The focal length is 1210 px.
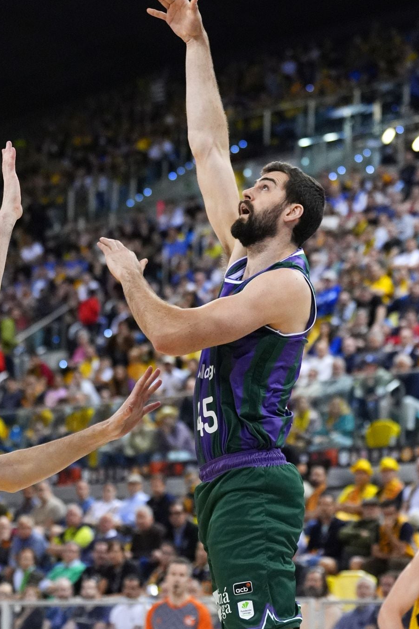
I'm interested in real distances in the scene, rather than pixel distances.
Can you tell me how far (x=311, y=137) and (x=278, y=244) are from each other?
57.2 ft

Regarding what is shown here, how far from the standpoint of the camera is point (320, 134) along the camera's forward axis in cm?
2243

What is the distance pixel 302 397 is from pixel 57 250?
38.0ft

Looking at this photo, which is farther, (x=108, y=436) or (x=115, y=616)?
(x=115, y=616)

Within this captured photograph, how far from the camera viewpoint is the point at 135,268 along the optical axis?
200 inches

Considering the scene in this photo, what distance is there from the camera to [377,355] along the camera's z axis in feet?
50.0

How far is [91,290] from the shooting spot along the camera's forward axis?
72.9ft

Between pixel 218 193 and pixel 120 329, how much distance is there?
45.3 feet

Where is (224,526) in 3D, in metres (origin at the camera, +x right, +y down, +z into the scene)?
(0.06, 0.87, 5.00)

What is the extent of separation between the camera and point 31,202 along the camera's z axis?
2718 centimetres

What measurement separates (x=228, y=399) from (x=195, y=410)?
0.31m

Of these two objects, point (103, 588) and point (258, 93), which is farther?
point (258, 93)

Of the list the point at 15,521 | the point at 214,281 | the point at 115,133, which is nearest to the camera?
the point at 15,521

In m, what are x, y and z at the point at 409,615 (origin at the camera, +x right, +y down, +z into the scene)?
(1.45, 2.18, 8.88)

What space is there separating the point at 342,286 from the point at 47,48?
1389 centimetres

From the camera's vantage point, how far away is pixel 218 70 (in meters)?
29.2

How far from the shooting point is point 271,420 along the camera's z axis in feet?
16.8

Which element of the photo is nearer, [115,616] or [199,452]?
[199,452]

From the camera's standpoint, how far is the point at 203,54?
238 inches

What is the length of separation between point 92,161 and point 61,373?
335 inches

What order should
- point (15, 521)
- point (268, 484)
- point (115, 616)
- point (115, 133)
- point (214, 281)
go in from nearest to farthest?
point (268, 484), point (115, 616), point (15, 521), point (214, 281), point (115, 133)

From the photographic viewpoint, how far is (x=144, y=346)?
18954 mm

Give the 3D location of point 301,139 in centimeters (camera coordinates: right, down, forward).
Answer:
(170, -324, 2235)
